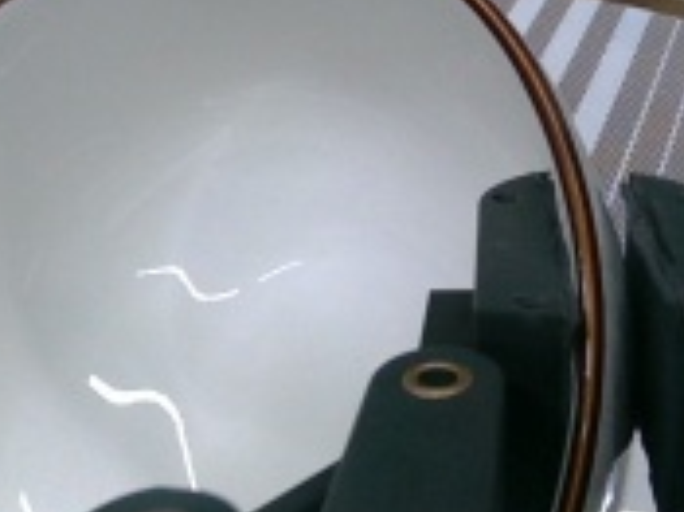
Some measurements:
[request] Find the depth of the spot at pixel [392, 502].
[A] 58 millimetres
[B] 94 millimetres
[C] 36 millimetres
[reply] [A] 58 millimetres
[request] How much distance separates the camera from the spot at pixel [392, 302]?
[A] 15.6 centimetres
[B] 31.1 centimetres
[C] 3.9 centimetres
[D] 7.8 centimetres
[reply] [A] 15.6 centimetres
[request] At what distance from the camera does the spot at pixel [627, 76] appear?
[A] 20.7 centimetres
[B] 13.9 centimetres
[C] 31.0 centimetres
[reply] [C] 31.0 centimetres
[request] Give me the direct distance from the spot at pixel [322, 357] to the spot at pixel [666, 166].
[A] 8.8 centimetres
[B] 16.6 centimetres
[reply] [B] 16.6 centimetres
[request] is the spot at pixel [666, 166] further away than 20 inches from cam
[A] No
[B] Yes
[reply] [A] No
